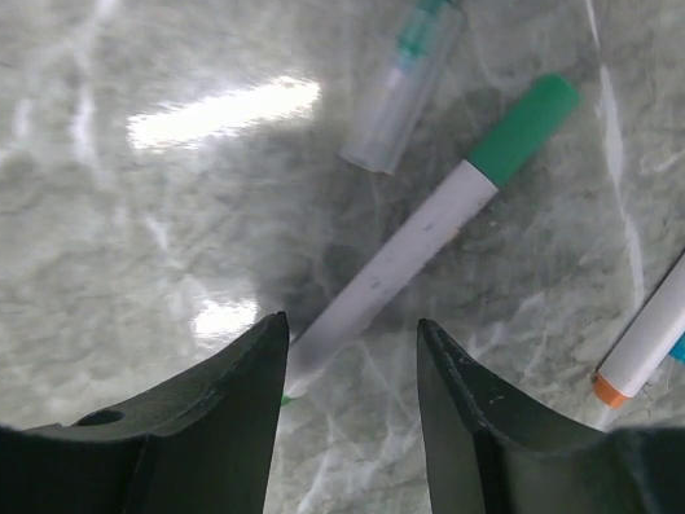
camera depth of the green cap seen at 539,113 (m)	0.129
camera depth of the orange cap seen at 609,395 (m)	0.160
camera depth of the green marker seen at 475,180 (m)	0.133
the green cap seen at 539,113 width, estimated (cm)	1.2
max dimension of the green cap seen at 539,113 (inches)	1.2
